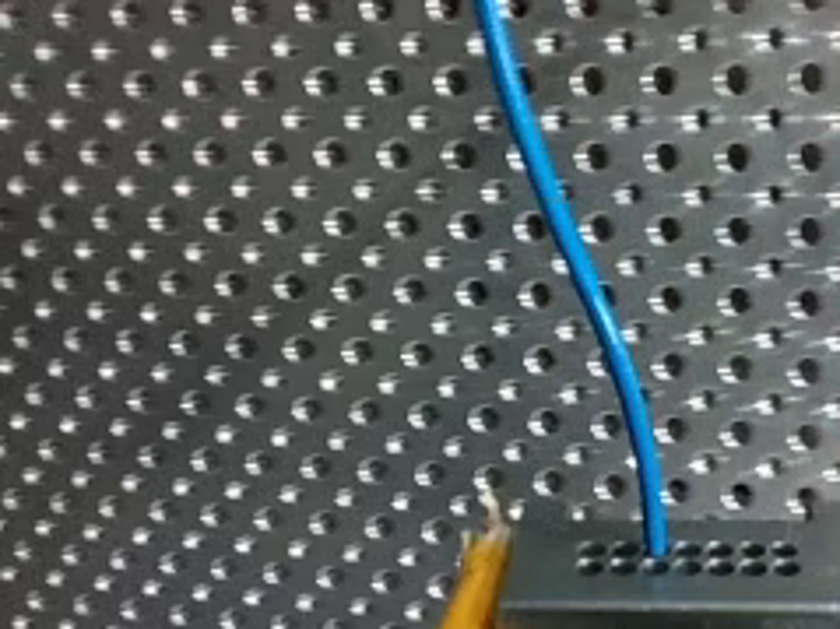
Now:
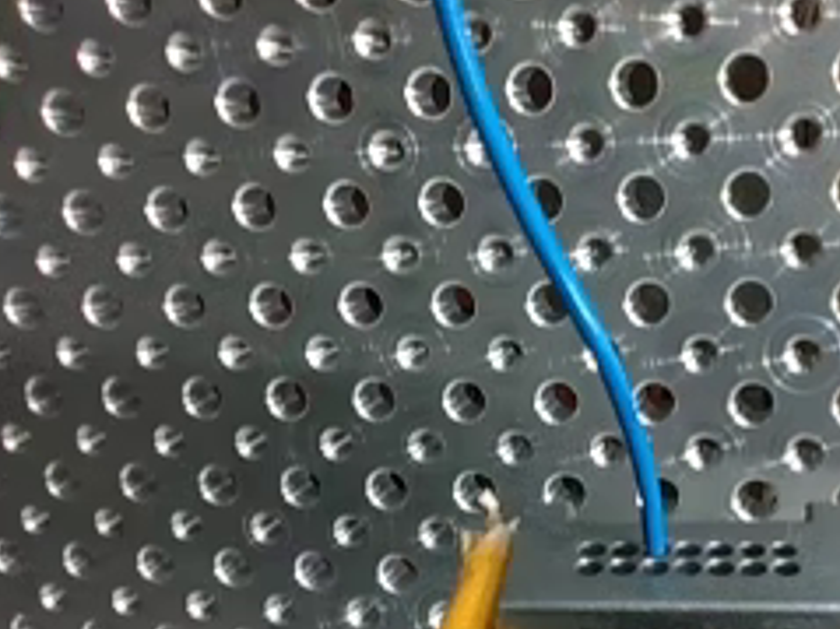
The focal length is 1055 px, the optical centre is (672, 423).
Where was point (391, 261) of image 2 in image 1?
[572, 457]
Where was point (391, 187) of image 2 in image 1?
[576, 414]
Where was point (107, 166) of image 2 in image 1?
[385, 385]
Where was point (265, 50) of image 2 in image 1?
[501, 327]
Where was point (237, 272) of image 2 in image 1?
[467, 457]
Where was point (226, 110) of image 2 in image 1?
[471, 359]
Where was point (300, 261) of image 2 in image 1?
[510, 453]
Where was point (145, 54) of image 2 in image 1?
[420, 322]
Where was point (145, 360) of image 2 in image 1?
[398, 506]
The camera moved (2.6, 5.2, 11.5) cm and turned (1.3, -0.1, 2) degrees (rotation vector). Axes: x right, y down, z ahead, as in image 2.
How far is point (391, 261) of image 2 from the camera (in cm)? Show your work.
Match in image 1: (572, 457)
Lens distortion: small
Without the rotation = (572, 457) rotated by (-1.3, 0.1, -2) degrees = (575, 484)
Disparity in y = 484 − 261 = 223 px
Pixels from centre = 484 − 423 = 61 px
Depth = (focal length × move down − pixels from centre × move ahead) / disparity = (1055 × 5.2 − 61 × 11.5) / 223 = (5486 − 701.5) / 223 = 4784.5 / 223 = 21.5 cm
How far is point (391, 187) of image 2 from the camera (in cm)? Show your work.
Match in image 1: (576, 414)
Lens distortion: small
Without the rotation = (576, 414) rotated by (-1.3, 0.1, -2) degrees = (578, 441)
Disparity in y = 441 − 187 = 254 px
Pixels from centre = 441 − 423 = 18 px
Depth = (focal length × move down − pixels from centre × move ahead) / disparity = (1055 × 5.2 − 18 × 11.5) / 254 = (5486 − 207) / 254 = 5279 / 254 = 20.8 cm
